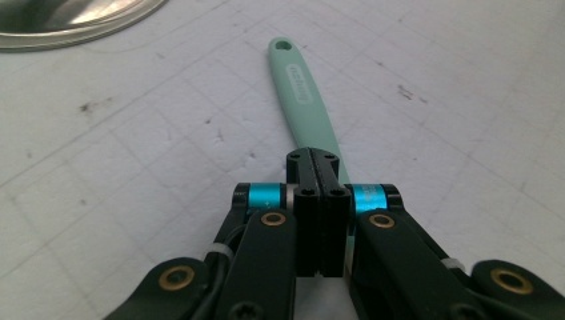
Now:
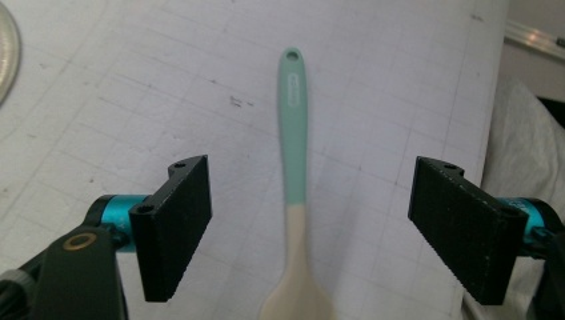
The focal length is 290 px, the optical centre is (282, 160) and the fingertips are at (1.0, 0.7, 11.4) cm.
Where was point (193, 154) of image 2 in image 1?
[344, 133]
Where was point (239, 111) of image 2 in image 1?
[408, 103]
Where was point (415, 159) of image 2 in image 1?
out of view
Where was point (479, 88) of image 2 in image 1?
out of view
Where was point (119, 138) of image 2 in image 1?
[255, 86]
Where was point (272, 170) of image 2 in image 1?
[444, 187]
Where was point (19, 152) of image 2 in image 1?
[140, 67]
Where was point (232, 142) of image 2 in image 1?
[396, 135]
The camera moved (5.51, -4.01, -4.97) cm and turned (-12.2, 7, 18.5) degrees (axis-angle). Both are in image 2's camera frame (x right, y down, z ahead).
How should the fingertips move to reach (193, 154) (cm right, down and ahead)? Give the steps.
In image 1: (344, 133)
Lens distortion: small
With the camera's turn undone = (344, 133) rotated by (12.2, -7, -18.5) degrees = (288, 57)
Parallax in y = 57 − 154 = -97 px
Pixels from centre = 57 − 160 = -103 px
Depth = (focal length × move down − pixels from centre × move ahead) ÷ parallax = (290 × (-4.01) − (-103) × (-4.97)) ÷ (-97) = (-1162.9 − 511.91) ÷ (-97) = -1674.81 ÷ (-97) = 17.3 cm
Right of the camera = (x − centre x) × depth ÷ focal length = (193 − 282) × 17.3 ÷ 290 = -5.3 cm
Down from the camera = (y − centre y) × depth ÷ focal length = (154 − 160) × 17.3 ÷ 290 = -0.4 cm
From the fingertips = (right, down, depth) − fingertips = (-5.3, -0.4, 17.3) − (1.0, 0.7, 11.4) = (-6.3, -1.1, 5.9) cm
Would closing now pinch that exact spot? no
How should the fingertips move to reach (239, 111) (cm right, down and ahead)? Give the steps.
In image 1: (408, 103)
Lens distortion: small
With the camera's turn undone = (408, 103) rotated by (12.2, -7, -18.5) degrees = (341, 6)
Parallax in y = 6 − 111 = -105 px
Pixels from centre = 6 − 160 = -154 px
Depth = (focal length × move down − pixels from centre × move ahead) ÷ parallax = (290 × (-4.01) − (-154) × (-4.97)) ÷ (-105) = (-1162.9 − 765.38) ÷ (-105) = -1928.28 ÷ (-105) = 18.4 cm
Right of the camera = (x − centre x) × depth ÷ focal length = (239 − 282) × 18.4 ÷ 290 = -2.7 cm
Down from the camera = (y − centre y) × depth ÷ focal length = (111 − 160) × 18.4 ÷ 290 = -3.1 cm
From the fingertips = (right, down, depth) − fingertips = (-2.7, -3.1, 18.4) − (1.0, 0.7, 11.4) = (-3.7, -3.8, 7.0) cm
Would closing now pinch that exact spot? no
